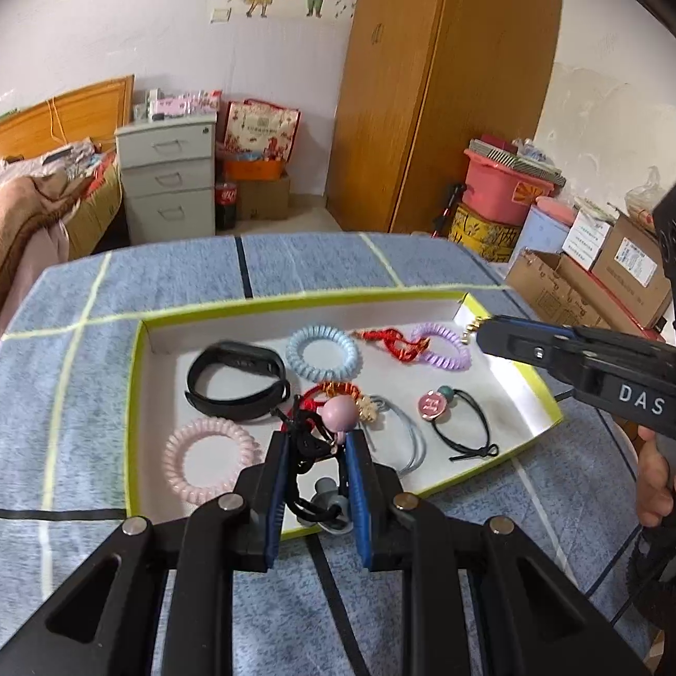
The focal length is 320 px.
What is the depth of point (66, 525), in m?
0.120
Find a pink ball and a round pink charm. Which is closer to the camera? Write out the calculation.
Pink ball: at (339, 414), depth ~ 12.2 cm
Round pink charm: at (431, 404), depth ~ 20.6 cm
Comparison: 12.2 < 20.6
Answer: pink ball
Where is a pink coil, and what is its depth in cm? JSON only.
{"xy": [204, 428], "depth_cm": 17.8}
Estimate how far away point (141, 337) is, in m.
0.189
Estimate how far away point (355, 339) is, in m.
0.253
